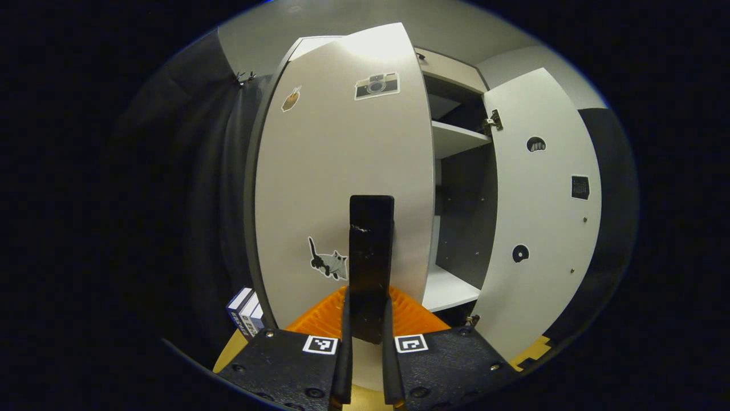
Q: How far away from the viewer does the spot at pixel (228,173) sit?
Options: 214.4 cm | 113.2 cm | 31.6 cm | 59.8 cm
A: 59.8 cm
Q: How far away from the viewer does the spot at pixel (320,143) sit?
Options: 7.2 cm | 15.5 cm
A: 15.5 cm
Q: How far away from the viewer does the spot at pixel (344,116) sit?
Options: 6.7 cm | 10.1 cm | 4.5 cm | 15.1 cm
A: 15.1 cm
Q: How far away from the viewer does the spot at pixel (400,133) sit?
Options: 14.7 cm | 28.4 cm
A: 14.7 cm
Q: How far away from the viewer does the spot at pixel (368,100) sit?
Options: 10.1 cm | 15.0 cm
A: 15.0 cm
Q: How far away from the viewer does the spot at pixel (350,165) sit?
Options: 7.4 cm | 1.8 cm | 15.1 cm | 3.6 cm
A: 15.1 cm
